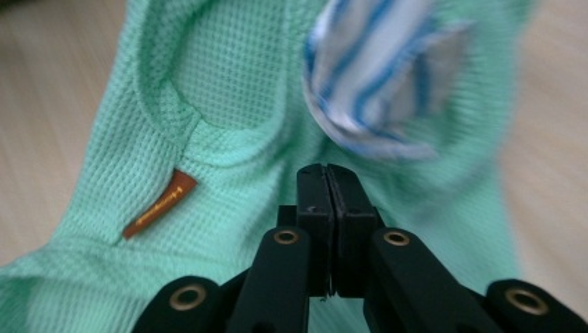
Operator: Depth order question: does the orange tag seen at (158,204) come after the spot at pixel (15,40) going away from the camera?
(a) Yes (b) No
Robot: (b) No
Operator: Calculate the distance from the spot at pixel (136,269) to the orange tag seen at (158,204). I need it in cm.
Robot: 2cm
Operator: Please give distance of the spot at pixel (83,39) from the spot at pixel (527,206).
(a) 13cm (b) 48cm (c) 25cm
Robot: (c) 25cm
Operator: In terms of distance to the camera, which is greater: the spot at pixel (83,39) or the spot at pixel (527,206)?
(a) the spot at pixel (83,39) (b) the spot at pixel (527,206)
Robot: (a) the spot at pixel (83,39)
Operator: The spot at pixel (272,126) from the spot at pixel (15,40), distance?
(a) 4cm (b) 9cm (c) 20cm (d) 44cm
Robot: (c) 20cm
Operator: Camera-to-spot at pixel (297,149) range?
(a) 16cm (b) 11cm
Robot: (b) 11cm
Operator: Tell me the distance from the viewpoint to the spot at pixel (272,126).
(a) 11cm (b) 18cm
Robot: (a) 11cm
Operator: Please report the distance between the lens and the spot at pixel (540,210).
(a) 22cm (b) 12cm
Robot: (b) 12cm
